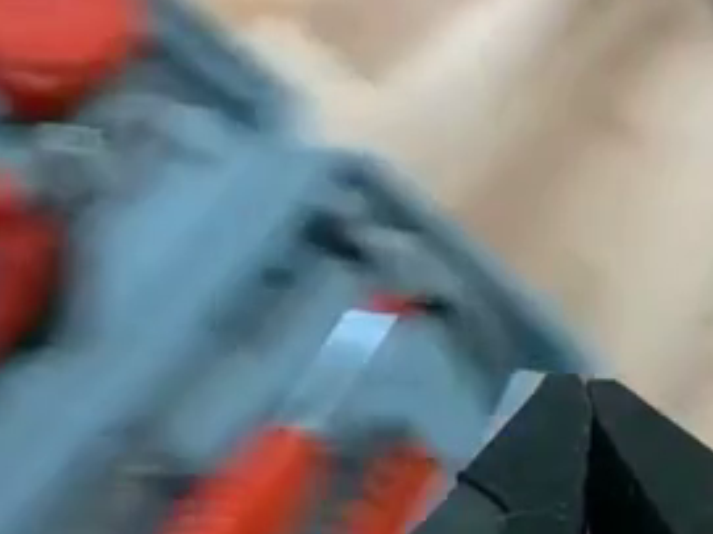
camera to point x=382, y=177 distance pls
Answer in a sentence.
That's 29 centimetres.
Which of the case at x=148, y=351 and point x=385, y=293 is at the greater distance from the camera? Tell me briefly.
Probably point x=385, y=293.
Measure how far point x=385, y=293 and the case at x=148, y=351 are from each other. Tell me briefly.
Just about 7 centimetres.
